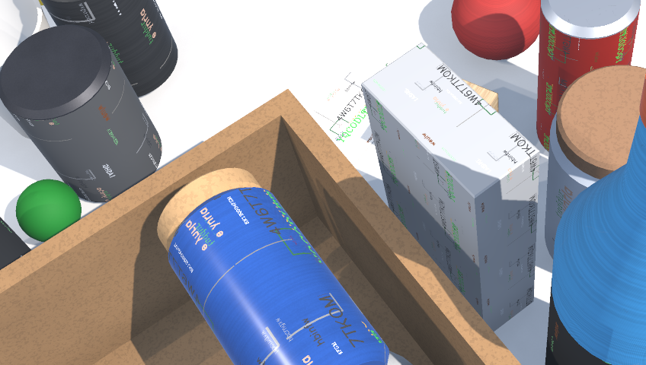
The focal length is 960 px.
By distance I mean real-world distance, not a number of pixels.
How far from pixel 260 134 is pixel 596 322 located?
229mm

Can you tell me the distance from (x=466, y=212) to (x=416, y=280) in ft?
0.142

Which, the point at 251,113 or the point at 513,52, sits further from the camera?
the point at 513,52

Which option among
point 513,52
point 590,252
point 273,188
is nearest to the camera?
point 590,252

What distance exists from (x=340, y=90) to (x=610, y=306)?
0.352 meters

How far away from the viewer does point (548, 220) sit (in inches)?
22.08

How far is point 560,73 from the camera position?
0.547 meters

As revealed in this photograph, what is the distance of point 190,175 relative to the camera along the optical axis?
52.4 centimetres

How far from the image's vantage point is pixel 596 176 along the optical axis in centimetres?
47.4

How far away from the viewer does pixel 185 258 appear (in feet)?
1.593

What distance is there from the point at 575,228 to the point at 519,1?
29.1 cm

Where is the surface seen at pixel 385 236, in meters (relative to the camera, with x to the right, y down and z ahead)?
(0.031, 0.027, 0.482)

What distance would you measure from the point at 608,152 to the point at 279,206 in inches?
6.63

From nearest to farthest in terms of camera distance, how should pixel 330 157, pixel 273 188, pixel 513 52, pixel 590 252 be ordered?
1. pixel 590 252
2. pixel 330 157
3. pixel 273 188
4. pixel 513 52

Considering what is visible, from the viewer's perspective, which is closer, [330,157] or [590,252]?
[590,252]

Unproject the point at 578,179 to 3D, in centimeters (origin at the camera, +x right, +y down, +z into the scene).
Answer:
(12.9, -0.1, 48.4)

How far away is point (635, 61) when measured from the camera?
65.5cm

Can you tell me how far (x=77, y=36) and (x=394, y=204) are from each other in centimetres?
22.7

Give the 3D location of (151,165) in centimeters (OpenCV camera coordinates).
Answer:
(-11.9, -1.2, 66.4)

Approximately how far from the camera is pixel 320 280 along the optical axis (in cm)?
46.6

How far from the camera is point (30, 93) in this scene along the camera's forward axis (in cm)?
58.6

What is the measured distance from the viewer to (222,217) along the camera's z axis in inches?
18.96

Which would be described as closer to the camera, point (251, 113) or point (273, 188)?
point (251, 113)
